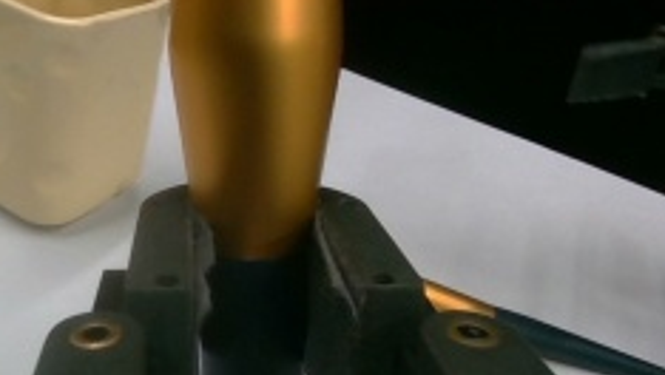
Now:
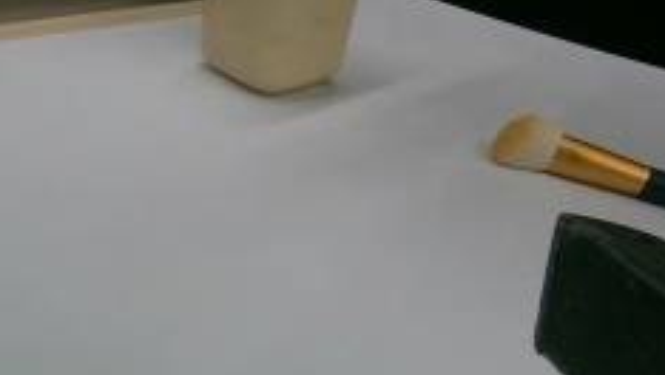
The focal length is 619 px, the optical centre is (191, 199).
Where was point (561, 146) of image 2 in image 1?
hidden
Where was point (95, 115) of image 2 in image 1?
out of view
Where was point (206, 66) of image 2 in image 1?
out of view
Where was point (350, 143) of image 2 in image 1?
hidden
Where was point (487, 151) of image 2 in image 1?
hidden
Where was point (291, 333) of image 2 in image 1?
out of view
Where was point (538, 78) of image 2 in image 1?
[353, 145]
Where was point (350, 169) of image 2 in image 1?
hidden
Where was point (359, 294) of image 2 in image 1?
out of view
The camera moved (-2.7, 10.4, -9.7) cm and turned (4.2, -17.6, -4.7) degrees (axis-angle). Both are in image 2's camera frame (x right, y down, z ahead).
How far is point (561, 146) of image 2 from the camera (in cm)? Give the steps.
Same point in image 1: hidden, so can't triangulate
Depth by eye: about 34.1 cm
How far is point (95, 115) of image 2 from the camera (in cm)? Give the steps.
Same point in image 1: out of view, so can't triangulate
Depth by eye: about 36.2 cm
